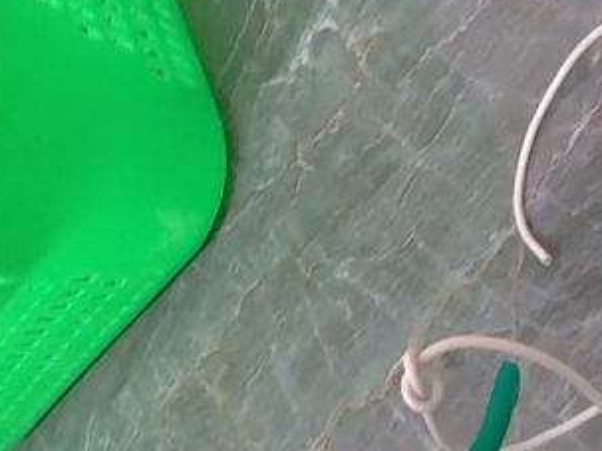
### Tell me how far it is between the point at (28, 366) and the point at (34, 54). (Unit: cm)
That's roughly 10.9 cm.

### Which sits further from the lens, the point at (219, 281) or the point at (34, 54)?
The point at (219, 281) is further.

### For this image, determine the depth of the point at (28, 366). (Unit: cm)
It's 24.8 cm away.

